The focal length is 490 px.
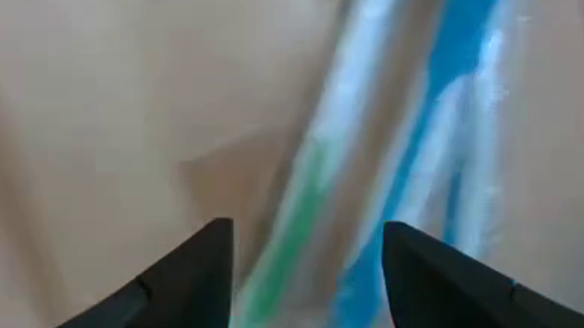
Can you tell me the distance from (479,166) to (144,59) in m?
0.097

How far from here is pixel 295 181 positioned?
0.419 feet

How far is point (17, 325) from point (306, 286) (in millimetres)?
72

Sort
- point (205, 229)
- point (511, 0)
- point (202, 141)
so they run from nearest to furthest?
point (205, 229), point (202, 141), point (511, 0)

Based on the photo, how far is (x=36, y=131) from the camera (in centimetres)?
10.8

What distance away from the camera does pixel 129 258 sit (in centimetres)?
11.8

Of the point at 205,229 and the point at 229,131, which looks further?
the point at 229,131

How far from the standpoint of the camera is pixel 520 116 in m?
0.146

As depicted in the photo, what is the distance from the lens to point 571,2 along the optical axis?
14.6 centimetres

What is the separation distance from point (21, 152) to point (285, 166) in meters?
0.063

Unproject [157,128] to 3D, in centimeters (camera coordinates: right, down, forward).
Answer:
(-3.2, -0.9, 11.6)

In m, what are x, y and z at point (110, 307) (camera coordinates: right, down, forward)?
(-0.025, 0.019, 0.065)

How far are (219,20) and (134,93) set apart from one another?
27 mm

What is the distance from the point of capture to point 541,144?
149mm

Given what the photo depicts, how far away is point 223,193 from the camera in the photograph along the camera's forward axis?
0.123m

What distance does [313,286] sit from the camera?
13.3cm

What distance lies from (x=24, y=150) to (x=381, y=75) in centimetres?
9.0

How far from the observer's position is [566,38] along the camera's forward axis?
14.7 centimetres

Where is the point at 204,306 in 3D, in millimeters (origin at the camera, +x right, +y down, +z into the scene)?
(-14, 22, 76)

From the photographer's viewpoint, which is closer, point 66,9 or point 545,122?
point 66,9

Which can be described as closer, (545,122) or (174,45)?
(174,45)

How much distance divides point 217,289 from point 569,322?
5.3 cm

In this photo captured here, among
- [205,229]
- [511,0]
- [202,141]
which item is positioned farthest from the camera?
[511,0]
